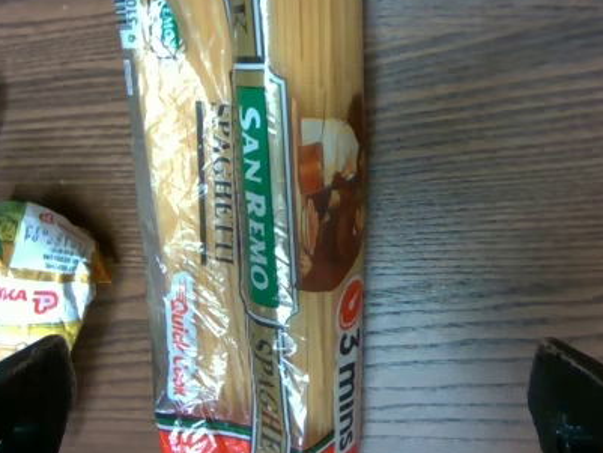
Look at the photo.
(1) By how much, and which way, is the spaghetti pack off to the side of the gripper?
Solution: Left 14 mm
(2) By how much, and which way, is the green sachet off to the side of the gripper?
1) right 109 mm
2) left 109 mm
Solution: 2
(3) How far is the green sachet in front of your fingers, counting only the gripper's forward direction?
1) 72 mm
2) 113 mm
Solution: 1
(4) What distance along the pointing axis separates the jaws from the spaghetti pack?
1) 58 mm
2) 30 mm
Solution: 1
